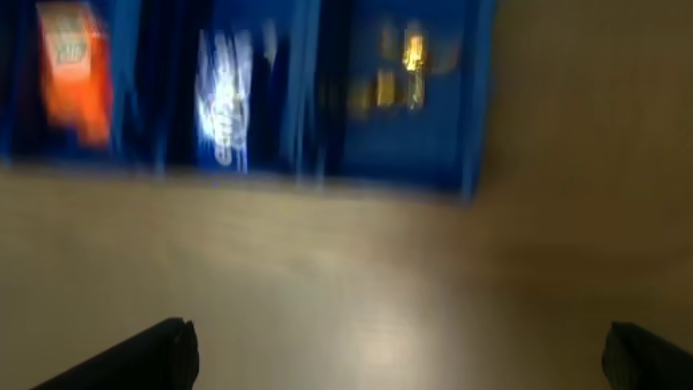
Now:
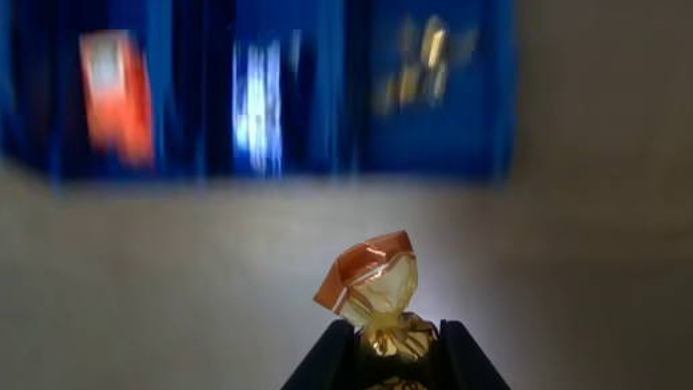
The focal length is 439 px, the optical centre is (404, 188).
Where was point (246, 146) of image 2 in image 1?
[210, 138]
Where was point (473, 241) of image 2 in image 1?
[438, 255]
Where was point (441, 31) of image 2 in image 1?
[421, 34]
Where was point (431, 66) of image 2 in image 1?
[410, 70]
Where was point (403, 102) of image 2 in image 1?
[381, 107]
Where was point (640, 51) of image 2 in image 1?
[622, 77]
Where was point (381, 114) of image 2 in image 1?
[357, 117]
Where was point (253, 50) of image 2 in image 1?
[225, 39]
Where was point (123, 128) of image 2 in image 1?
[82, 107]
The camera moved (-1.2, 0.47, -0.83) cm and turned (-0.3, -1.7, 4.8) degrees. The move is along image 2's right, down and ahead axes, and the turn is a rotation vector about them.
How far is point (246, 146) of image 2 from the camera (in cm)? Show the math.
Match in image 1: (210, 138)
Lens distortion: small
Without the rotation = (210, 138) rotated by (0.3, 1.7, -4.8) degrees = (222, 152)
Shift in x = 222 - 246 = -24 px
Pixels from centre = 222 - 404 = -182 px
Depth = (focal length · move right - pixels from centre · move ahead) / shift = (439 · (-1.2) - (-182) · (-0.83)) / (-24) = (-526.8 - 151.06) / (-24) = -677.86 / (-24) = 28.2 cm
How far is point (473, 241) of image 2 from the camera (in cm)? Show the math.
Match in image 1: (438, 255)
Lens distortion: small
Without the rotation = (438, 255) rotated by (0.3, 1.7, -4.8) degrees = (457, 249)
Shift in x = 457 - 473 = -16 px
Pixels from centre = 457 - 404 = 53 px
Depth = (focal length · move right - pixels from centre · move ahead) / shift = (439 · (-1.2) - 53 · (-0.83)) / (-16) = (-526.8 - (-43.99)) / (-16) = -482.81 / (-16) = 30.2 cm
